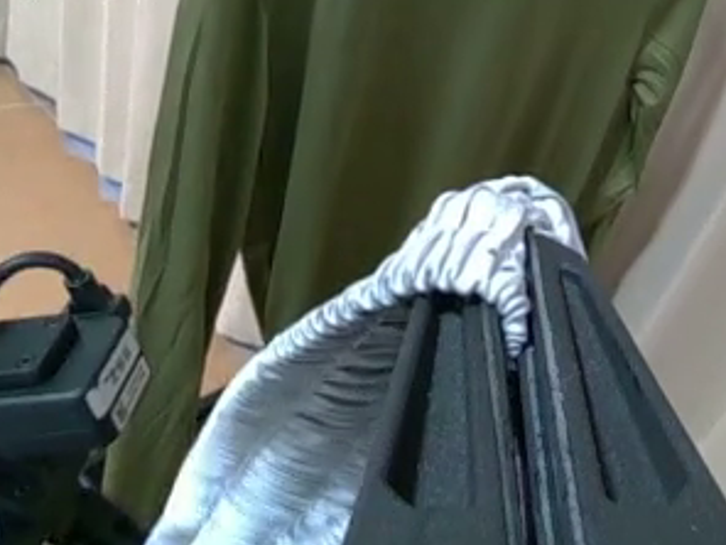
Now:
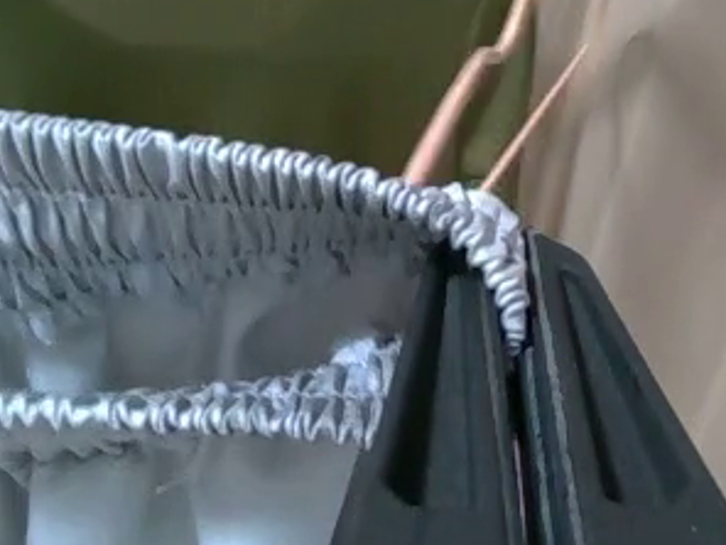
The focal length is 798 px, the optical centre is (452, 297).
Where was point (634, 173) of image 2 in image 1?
out of view
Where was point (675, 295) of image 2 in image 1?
out of view
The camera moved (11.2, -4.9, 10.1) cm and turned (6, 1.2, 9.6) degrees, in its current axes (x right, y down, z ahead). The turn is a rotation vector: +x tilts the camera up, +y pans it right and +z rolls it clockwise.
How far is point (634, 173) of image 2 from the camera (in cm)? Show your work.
Match in image 1: out of view, so can't triangulate
Estimated depth ≈ 61.4 cm
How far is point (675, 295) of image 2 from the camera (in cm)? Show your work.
Match in image 1: out of view, so can't triangulate
Estimated depth ≈ 61.7 cm
